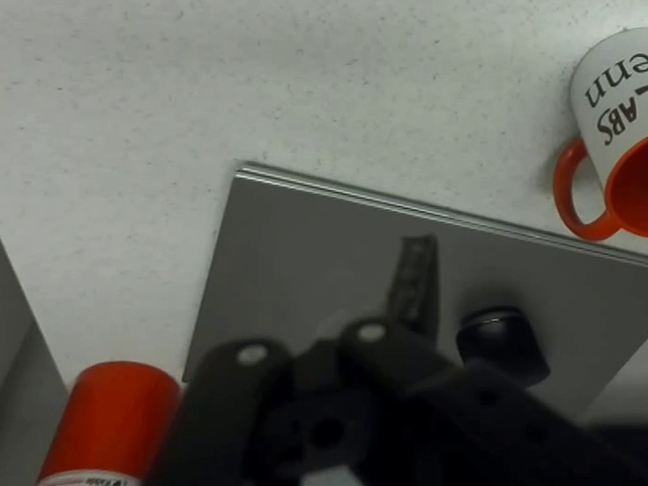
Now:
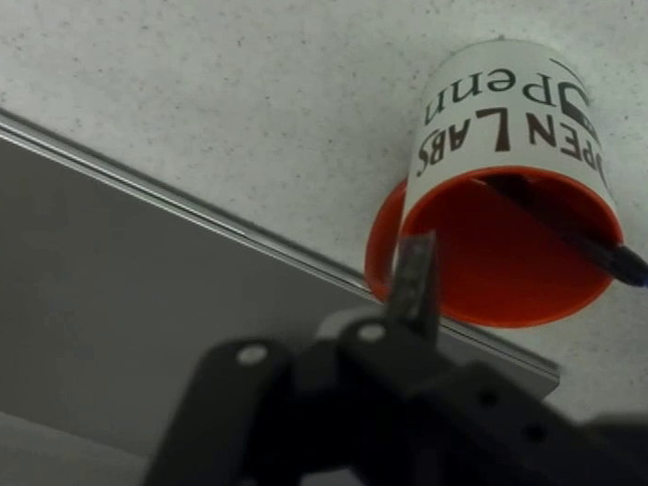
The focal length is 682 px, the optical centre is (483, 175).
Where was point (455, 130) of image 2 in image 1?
[624, 107]
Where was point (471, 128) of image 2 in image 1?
[637, 103]
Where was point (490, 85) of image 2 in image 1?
[635, 69]
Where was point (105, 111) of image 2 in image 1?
[338, 148]
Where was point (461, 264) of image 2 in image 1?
[638, 199]
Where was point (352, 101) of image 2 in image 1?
[518, 100]
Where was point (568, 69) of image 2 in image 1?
out of view
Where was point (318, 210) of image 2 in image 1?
[496, 187]
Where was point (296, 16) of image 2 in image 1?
[474, 49]
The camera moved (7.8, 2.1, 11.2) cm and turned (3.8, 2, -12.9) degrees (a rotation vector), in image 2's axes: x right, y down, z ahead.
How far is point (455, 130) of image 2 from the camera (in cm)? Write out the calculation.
In image 1: (624, 107)
Lens distortion: small
Without the rotation = (624, 107) rotated by (-3.8, -2, 12.9) degrees = (606, 183)
Shift in x = 606 - 455 = 151 px
Pixels from centre = 606 - 483 = 123 px
Depth = (focal length * move right - pixels from centre * move ahead) / shift = (682 * 7.8 - 123 * 11.2) / 151 = (5319.6 - 1377.6) / 151 = 3942 / 151 = 26.1 cm
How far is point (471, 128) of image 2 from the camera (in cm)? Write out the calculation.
In image 1: (637, 103)
Lens distortion: small
Without the rotation = (637, 103) rotated by (-3.8, -2, 12.9) degrees = (619, 182)
Shift in x = 619 - 471 = 148 px
Pixels from centre = 619 - 483 = 136 px
Depth = (focal length * move right - pixels from centre * move ahead) / shift = (682 * 7.8 - 136 * 11.2) / 148 = (5319.6 - 1523.2) / 148 = 3796.4 / 148 = 25.7 cm
